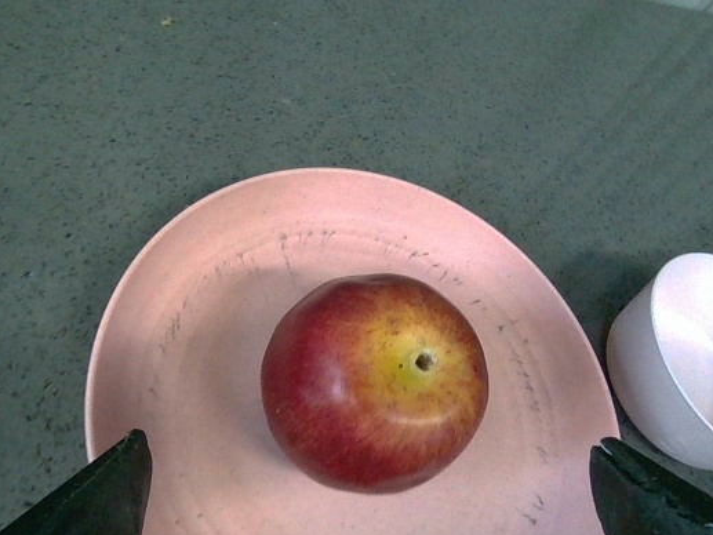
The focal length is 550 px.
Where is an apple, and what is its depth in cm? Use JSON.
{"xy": [375, 366], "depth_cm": 17.0}
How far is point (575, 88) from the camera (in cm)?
42.0
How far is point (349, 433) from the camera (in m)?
0.168
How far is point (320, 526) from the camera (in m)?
0.209
